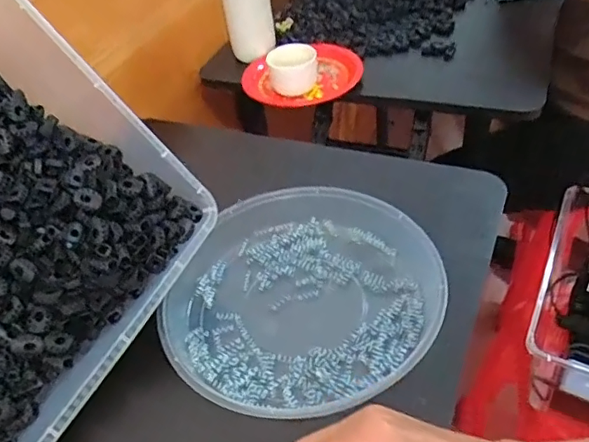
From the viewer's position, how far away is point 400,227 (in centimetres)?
49.5

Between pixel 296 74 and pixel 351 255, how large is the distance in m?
0.328

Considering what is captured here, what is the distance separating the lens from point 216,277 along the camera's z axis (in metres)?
0.502

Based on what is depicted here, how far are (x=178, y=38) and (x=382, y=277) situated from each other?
53.9 cm

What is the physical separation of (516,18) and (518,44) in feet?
0.155

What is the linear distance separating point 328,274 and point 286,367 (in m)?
0.101

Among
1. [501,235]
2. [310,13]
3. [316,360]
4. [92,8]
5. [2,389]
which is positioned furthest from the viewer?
[501,235]

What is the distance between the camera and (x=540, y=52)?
0.880 meters

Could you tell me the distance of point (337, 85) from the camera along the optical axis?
2.484ft

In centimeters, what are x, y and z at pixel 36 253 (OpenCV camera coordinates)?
(-20.4, 2.6, 42.1)

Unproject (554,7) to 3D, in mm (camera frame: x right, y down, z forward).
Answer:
(434, -356, 885)

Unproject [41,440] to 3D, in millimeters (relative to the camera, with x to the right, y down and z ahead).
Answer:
(-162, 140, 339)

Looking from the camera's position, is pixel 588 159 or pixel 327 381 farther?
pixel 588 159

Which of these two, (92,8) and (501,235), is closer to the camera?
(92,8)

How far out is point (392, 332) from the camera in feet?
1.425

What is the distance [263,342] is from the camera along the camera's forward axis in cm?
44.7

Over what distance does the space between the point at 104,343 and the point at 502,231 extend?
4.228 ft

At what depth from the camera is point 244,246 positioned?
0.529 metres

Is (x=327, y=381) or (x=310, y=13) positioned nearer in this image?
(x=327, y=381)

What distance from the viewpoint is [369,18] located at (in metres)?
0.861

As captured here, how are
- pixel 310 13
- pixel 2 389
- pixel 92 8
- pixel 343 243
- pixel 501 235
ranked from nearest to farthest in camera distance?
pixel 2 389 → pixel 343 243 → pixel 92 8 → pixel 310 13 → pixel 501 235

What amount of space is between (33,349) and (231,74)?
0.577 metres

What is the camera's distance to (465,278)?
919 mm
